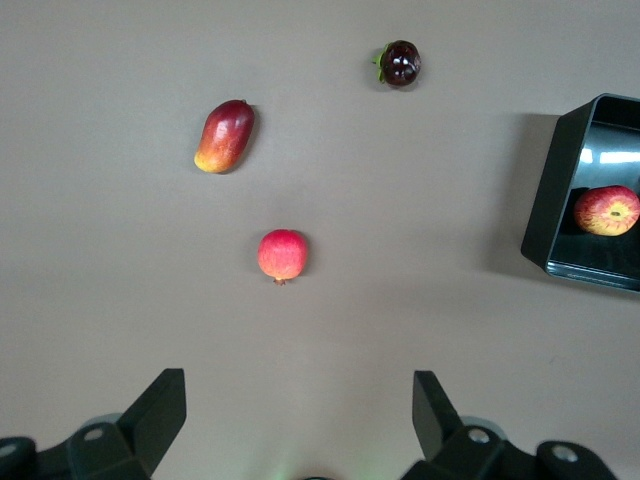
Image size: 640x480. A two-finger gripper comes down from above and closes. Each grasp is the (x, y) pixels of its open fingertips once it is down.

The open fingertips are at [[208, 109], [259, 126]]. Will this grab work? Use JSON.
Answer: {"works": true}

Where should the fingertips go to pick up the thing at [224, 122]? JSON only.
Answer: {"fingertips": [[202, 126], [252, 148]]}

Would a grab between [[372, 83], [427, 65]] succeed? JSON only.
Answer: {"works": true}

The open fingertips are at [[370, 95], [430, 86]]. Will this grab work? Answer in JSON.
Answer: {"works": false, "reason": "slips"}

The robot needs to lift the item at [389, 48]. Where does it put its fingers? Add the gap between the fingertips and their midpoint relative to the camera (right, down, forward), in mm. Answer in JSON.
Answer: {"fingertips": [[372, 55], [423, 77]], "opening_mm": 82, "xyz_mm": [110, -261, 566]}

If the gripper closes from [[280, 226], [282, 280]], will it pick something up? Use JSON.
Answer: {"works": true}

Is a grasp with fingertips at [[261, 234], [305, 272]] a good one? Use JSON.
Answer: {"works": true}

